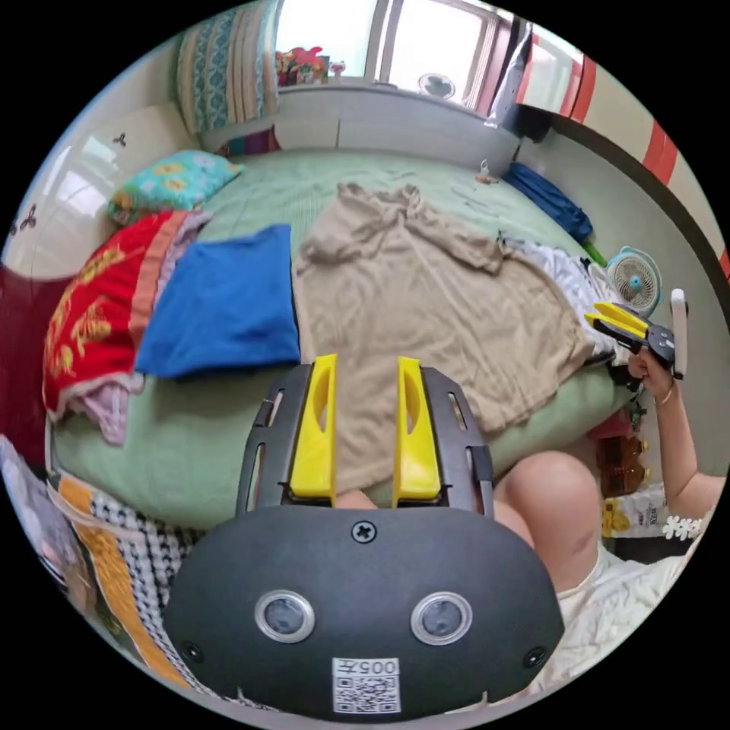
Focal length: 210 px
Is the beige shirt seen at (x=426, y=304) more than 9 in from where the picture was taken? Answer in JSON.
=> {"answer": true}
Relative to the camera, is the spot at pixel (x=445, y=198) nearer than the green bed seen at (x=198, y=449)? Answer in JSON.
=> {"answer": false}
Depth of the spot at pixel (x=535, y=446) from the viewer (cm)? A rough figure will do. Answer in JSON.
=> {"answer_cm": 32}
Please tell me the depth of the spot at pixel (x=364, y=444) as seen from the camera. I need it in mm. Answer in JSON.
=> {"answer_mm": 290}
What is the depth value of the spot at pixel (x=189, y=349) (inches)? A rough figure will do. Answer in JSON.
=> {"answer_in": 10}
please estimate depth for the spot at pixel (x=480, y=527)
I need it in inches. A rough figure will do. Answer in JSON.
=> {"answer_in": 2}
